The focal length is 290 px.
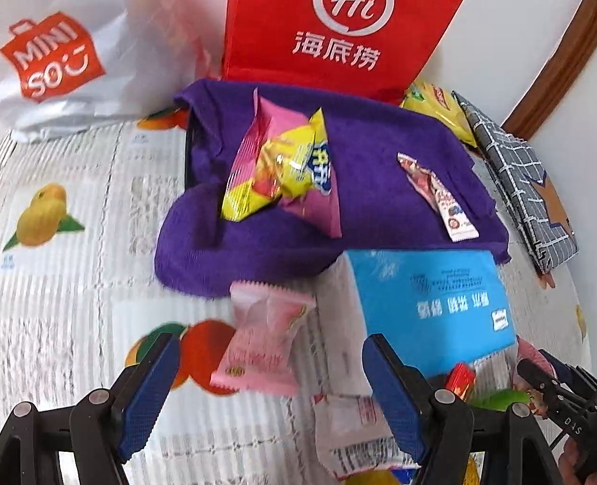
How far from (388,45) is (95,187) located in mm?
329

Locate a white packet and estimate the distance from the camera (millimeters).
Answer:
(353, 434), 154 millimeters

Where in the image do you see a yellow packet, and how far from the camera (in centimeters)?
(277, 169), 19.8 centimeters

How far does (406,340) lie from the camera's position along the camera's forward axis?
0.502 ft

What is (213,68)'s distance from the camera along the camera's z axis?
0.314 m

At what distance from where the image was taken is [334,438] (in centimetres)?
15.7

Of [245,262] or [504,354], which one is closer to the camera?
[245,262]

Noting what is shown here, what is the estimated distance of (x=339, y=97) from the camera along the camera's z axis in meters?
0.309

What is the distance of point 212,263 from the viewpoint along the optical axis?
0.170 m

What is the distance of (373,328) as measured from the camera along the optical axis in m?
0.152

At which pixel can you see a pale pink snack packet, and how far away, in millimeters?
(262, 344), 163 millimeters

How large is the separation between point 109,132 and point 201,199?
0.526 feet

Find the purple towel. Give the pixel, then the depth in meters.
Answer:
(371,150), 0.320 meters

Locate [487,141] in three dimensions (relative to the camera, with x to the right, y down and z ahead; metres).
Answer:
(0.309, -0.166, 0.381)

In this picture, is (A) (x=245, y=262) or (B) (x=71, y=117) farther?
(B) (x=71, y=117)

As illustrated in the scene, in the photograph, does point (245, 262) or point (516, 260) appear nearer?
point (245, 262)

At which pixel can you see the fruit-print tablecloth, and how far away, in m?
(54, 292), 0.156 m

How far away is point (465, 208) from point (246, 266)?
0.277m

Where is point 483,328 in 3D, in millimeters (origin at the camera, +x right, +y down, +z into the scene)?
(137, 59, 175)

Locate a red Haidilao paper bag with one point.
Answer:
[348,13]

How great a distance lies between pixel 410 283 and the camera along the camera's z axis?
0.559 feet

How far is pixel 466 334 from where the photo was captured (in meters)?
0.168

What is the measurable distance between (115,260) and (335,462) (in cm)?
20.8
